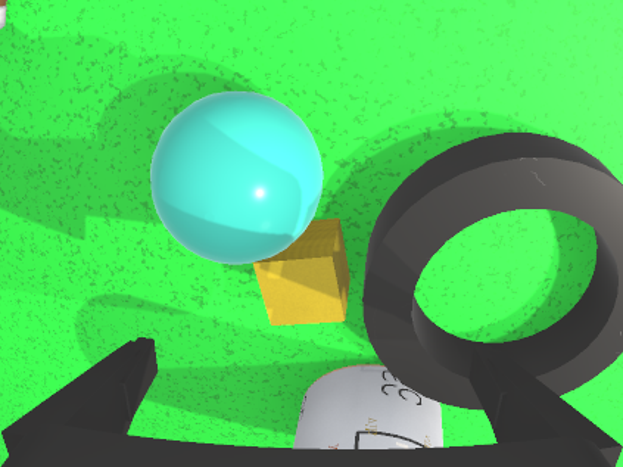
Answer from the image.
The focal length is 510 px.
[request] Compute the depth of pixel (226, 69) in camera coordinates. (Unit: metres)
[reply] The depth is 0.163m.
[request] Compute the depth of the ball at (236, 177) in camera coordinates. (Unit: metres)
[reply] The depth is 0.126m.
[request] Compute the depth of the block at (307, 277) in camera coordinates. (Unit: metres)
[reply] The depth is 0.167m.
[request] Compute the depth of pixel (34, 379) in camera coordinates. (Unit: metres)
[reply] The depth is 0.265m.
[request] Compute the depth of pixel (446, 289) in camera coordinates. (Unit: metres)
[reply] The depth is 0.193m.
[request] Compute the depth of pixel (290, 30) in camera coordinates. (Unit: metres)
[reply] The depth is 0.153m.
